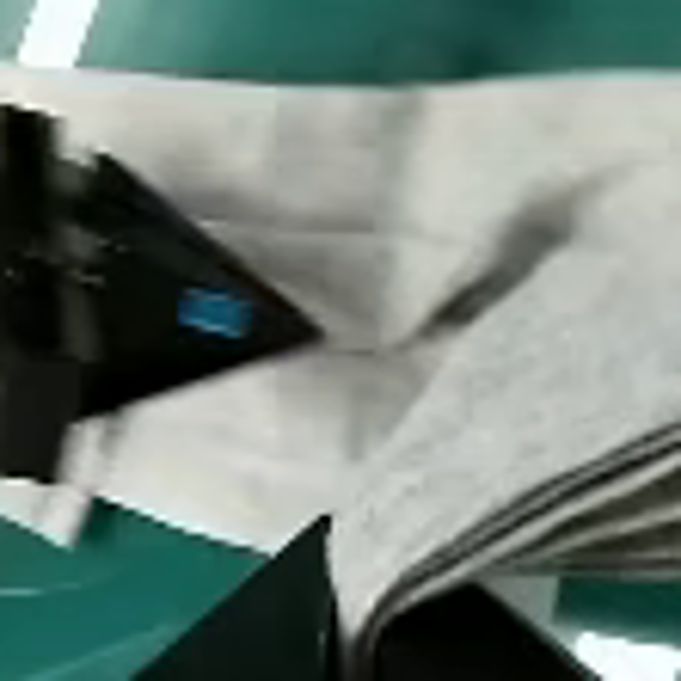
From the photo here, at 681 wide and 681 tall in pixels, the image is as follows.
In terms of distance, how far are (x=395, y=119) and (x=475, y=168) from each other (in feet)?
0.099

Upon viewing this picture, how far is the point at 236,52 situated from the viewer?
1.482ft

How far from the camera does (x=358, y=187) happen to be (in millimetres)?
407

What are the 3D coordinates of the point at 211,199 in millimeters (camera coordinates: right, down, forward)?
(-40, -44, 435)

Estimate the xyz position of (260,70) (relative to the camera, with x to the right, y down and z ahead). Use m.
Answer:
(-0.025, -0.086, 0.446)

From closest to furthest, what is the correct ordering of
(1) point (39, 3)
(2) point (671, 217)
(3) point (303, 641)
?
(3) point (303, 641) < (2) point (671, 217) < (1) point (39, 3)

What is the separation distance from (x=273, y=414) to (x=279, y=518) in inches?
1.22

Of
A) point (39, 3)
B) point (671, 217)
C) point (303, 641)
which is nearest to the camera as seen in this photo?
point (303, 641)

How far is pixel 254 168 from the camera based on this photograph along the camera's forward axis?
427mm

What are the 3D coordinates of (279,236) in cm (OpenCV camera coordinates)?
(-1.8, -3.1, 42.1)

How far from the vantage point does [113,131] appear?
18.02 inches

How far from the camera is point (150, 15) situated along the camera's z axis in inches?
18.71

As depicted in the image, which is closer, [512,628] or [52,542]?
[512,628]

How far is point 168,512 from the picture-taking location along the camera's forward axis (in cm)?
44.4

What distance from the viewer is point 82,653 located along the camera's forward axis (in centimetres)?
47.3

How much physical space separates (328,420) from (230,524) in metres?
0.050

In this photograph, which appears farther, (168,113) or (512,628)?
(168,113)

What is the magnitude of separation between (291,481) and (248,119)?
111 millimetres

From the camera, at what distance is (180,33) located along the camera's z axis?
466 mm

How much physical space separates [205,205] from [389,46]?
0.074 m

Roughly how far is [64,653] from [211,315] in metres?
0.200

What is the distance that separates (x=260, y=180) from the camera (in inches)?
16.76

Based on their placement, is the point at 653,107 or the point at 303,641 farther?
the point at 653,107
